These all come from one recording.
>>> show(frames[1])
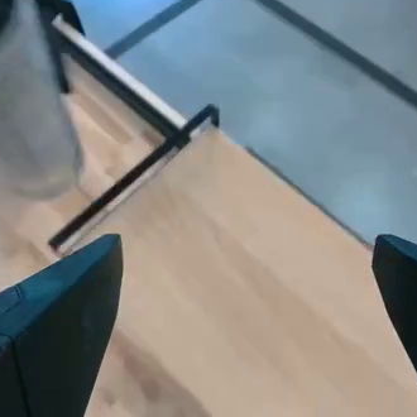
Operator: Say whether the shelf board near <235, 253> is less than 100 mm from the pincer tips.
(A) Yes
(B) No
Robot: B
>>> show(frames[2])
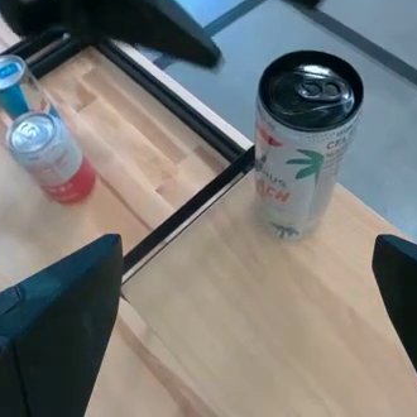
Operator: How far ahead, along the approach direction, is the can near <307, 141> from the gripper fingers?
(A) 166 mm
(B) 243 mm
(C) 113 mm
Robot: C
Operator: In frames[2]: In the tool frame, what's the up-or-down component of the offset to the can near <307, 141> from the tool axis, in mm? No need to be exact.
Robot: Up: 3 mm
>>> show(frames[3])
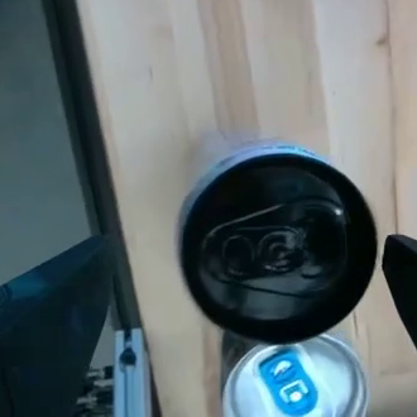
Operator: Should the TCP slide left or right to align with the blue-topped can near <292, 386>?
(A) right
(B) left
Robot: A
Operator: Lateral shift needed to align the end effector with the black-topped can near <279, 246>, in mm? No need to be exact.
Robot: Right: 6 mm
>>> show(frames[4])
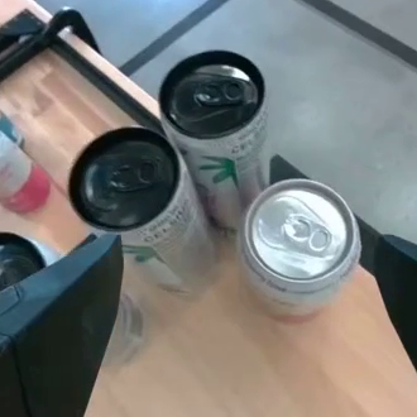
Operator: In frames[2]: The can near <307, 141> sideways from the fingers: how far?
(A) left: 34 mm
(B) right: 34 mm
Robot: B
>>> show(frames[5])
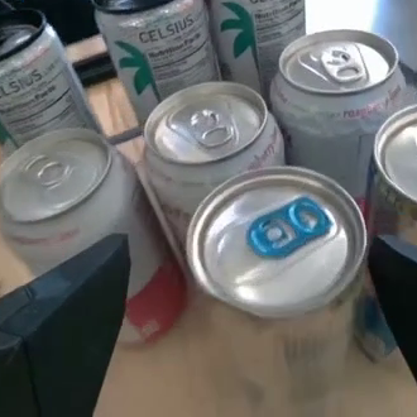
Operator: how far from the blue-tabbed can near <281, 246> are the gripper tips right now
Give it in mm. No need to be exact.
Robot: 15 mm
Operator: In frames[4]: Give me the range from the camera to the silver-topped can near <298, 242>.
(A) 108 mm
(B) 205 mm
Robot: B
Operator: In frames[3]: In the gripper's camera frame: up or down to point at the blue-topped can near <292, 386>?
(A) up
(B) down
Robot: B
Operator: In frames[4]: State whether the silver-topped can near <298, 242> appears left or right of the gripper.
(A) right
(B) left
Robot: A
